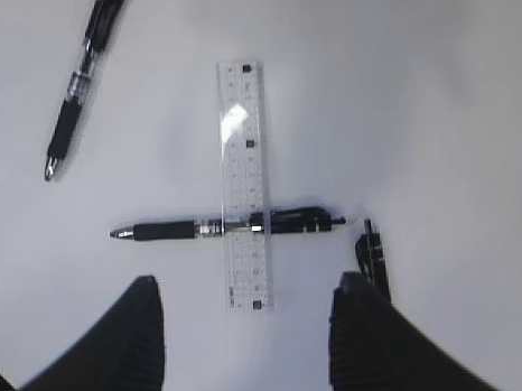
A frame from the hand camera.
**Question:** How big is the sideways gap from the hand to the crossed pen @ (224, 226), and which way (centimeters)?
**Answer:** 0.8 left

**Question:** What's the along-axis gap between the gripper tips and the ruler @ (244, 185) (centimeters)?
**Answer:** 21.0

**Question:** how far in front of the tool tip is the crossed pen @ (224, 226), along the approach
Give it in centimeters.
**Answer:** 19.9

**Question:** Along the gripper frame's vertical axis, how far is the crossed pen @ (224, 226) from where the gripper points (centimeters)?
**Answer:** 9.8 down

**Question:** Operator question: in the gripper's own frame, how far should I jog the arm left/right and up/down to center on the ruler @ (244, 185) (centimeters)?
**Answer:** 0.4 right, then 7.5 down

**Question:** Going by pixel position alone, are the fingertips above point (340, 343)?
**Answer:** yes

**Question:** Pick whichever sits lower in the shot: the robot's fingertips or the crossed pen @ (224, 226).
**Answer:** the robot's fingertips

